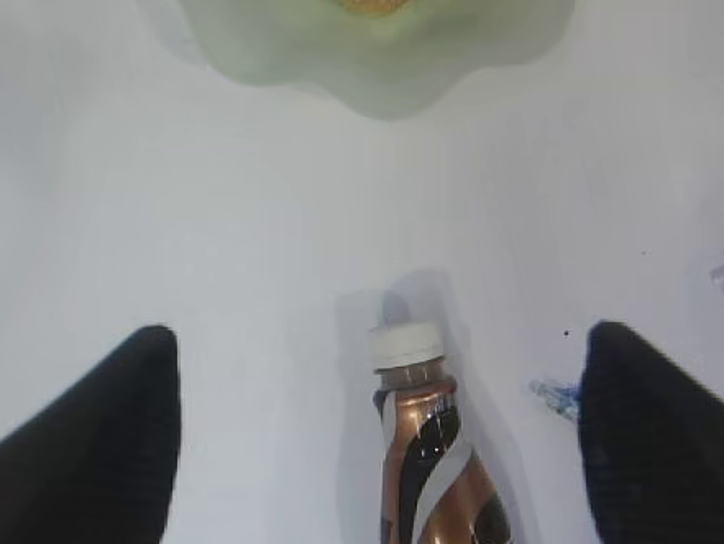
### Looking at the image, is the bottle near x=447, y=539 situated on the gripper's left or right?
Right.

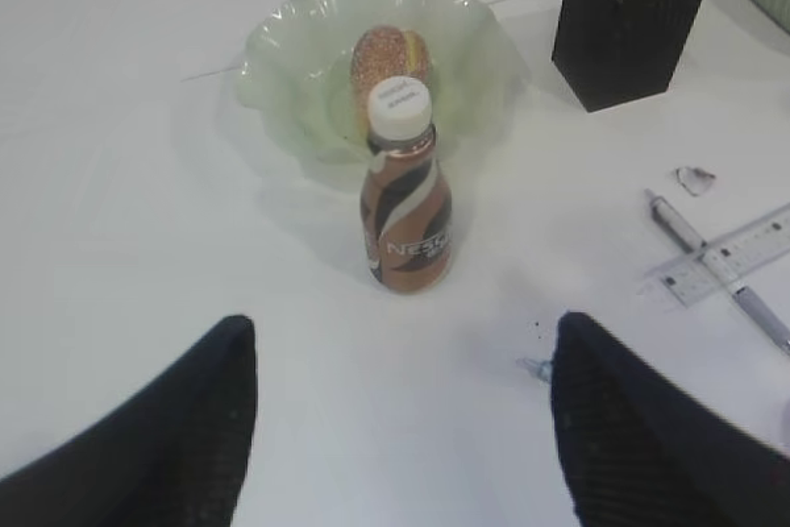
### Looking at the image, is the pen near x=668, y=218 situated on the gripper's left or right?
Right.

